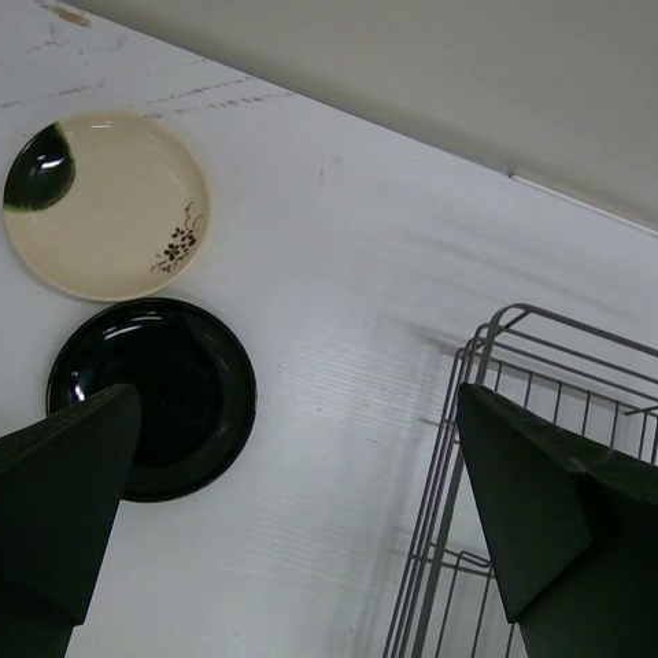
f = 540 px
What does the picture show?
A cream plate with a dark green patch and floral design, a black plate and a wire rack sit on a white surface, with dark gripper fingers at the edges.
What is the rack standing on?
A white tabletop
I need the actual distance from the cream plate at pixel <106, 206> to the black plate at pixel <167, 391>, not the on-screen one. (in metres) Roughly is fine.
0.15 meters.
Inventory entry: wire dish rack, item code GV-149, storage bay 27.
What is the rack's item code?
The rack's item code is GV-149.
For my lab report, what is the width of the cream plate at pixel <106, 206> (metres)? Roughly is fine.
0.15 meters.
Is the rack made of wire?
Yes, it is.
